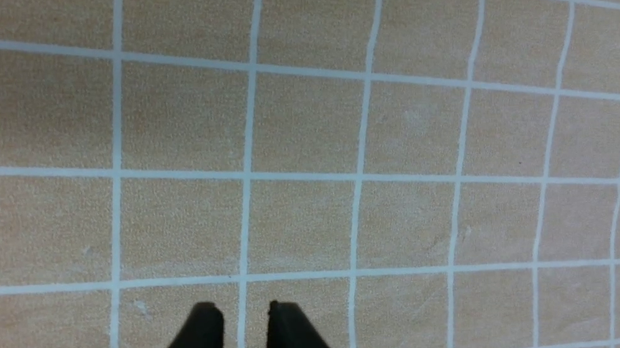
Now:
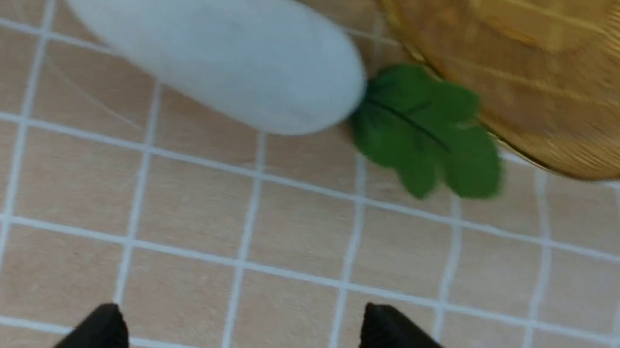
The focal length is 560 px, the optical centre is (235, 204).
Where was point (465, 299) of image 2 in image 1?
[394, 65]
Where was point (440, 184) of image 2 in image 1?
out of view
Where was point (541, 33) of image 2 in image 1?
out of view
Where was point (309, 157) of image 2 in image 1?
out of view
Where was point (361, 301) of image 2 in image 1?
[277, 83]
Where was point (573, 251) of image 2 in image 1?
out of view
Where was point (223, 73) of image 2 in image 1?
out of view
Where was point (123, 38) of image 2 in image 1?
out of view
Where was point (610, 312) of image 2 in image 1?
[551, 61]
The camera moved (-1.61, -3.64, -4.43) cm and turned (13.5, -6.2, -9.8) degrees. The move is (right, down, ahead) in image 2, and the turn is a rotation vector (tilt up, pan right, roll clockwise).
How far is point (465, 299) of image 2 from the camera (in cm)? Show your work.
In image 1: (394, 65)
Lens distortion: small
Corrected for the turn = (394, 65) rotated by (-13.5, 6.2, 9.8) degrees = (468, 231)
Parallax in y = 231 - 299 = -68 px
Pixels from centre = 231 - 204 = 27 px
Depth = (focal length · move down - pixels from centre · move ahead) / parallax = (560 · (-3.64) - 27 · (-4.43)) / (-68) = (-2038.4 - (-119.61)) / (-68) = -1918.79 / (-68) = 28.2 cm
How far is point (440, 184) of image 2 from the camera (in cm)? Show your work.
In image 1: out of view, so can't triangulate
Estimated depth ≈ 28.7 cm
